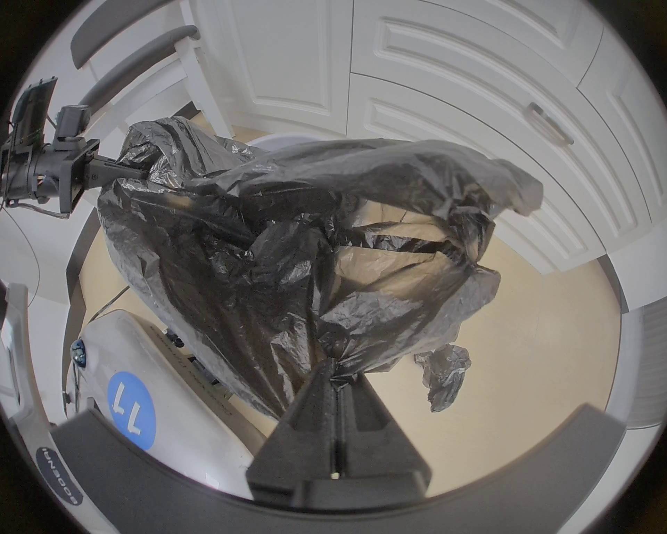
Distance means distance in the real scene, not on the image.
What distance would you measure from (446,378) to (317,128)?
672 millimetres

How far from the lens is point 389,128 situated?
0.359 metres

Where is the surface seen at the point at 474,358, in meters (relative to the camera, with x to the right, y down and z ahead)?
(0.349, 0.223, 0.345)

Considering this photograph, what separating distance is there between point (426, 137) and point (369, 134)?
0.487ft

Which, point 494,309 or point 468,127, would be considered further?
point 494,309

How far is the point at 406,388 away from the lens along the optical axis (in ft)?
1.089

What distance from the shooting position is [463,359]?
0.715ft

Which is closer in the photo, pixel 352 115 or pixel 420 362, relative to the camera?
pixel 420 362

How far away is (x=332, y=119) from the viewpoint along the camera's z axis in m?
0.406

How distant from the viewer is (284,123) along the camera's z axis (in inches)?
19.33

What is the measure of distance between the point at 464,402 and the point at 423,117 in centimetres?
66.3

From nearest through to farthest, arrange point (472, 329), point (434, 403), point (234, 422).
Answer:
1. point (234, 422)
2. point (434, 403)
3. point (472, 329)

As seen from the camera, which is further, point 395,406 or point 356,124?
point 356,124

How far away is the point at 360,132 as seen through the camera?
0.408 metres

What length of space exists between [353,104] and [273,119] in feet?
1.042

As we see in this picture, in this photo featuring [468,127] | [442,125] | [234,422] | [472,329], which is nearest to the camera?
[234,422]

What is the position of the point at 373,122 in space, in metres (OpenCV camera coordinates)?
(0.101, -0.360, 0.363)

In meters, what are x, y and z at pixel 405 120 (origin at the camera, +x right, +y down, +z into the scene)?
(0.163, -0.334, 0.317)

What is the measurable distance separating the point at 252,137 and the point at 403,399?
957 mm

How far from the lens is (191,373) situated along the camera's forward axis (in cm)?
17.4

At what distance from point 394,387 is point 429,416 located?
0.415ft

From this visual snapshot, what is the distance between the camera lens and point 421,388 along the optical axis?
13.00 inches

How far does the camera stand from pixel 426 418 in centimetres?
30.8
